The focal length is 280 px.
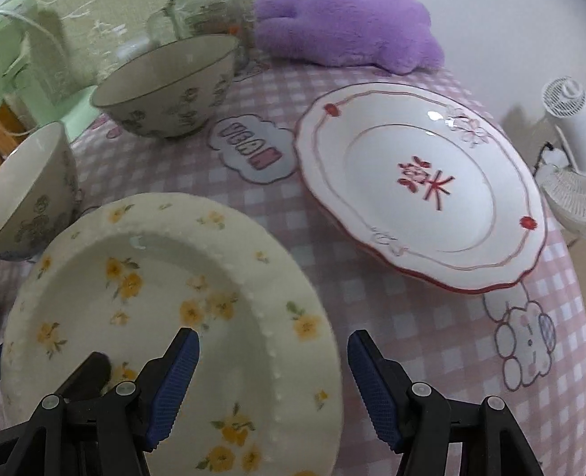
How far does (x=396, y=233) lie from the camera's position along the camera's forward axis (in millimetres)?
152

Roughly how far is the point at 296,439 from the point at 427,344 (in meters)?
0.084

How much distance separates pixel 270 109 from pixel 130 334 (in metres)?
0.209

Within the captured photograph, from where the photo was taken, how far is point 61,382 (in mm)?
99

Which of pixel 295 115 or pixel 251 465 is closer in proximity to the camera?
pixel 251 465

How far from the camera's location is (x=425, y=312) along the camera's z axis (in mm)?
132

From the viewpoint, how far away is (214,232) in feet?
0.395

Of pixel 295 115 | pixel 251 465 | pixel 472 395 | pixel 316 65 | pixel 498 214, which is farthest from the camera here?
pixel 316 65

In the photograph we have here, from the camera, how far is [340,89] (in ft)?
0.607

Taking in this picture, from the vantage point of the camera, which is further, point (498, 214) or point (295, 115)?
point (295, 115)

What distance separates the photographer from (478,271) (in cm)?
11.2

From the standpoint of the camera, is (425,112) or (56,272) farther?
(425,112)

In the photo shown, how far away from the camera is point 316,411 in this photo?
8.3 centimetres

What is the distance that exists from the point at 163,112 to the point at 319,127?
0.344 feet

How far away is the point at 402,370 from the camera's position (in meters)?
0.080

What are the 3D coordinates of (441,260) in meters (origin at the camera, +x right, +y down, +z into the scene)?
(0.077, 0.010, 0.128)

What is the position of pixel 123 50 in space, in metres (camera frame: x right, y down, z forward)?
(-0.190, -0.229, 0.221)

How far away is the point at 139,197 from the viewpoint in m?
0.133

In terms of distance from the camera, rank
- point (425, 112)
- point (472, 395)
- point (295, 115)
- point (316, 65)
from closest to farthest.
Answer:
point (472, 395) → point (425, 112) → point (295, 115) → point (316, 65)

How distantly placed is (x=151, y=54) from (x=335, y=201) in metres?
0.233

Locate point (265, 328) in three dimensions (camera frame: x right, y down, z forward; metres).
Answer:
(-0.010, 0.035, 0.101)

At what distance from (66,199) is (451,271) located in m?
0.241

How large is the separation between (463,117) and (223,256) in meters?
0.213
